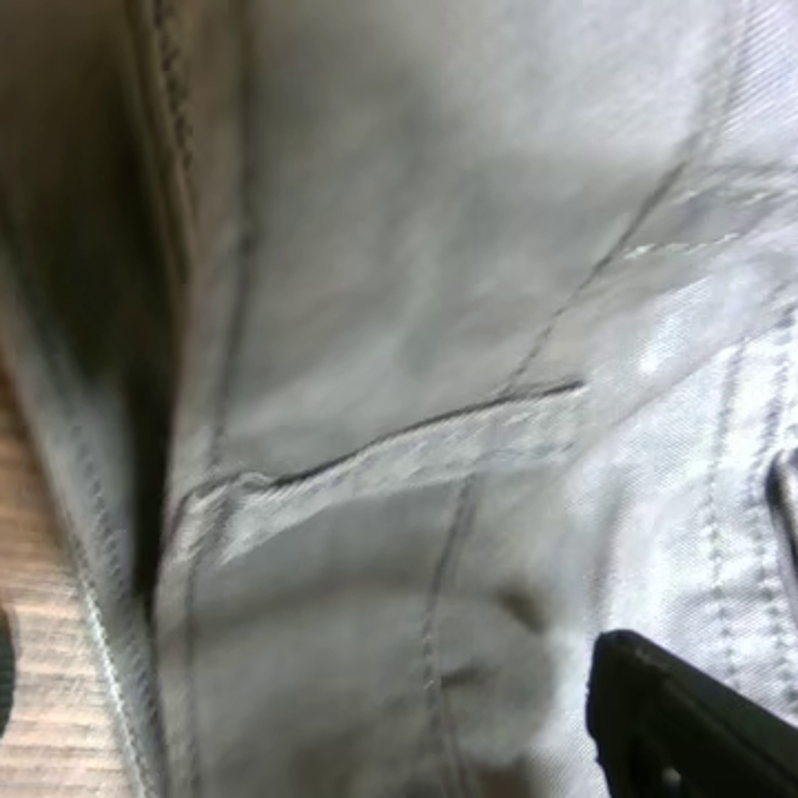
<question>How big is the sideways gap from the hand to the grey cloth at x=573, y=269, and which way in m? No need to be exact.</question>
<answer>0.04 metres right</answer>
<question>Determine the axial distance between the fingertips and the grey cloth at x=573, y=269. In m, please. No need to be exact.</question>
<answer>~0.04 metres</answer>
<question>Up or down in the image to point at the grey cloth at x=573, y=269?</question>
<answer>up</answer>
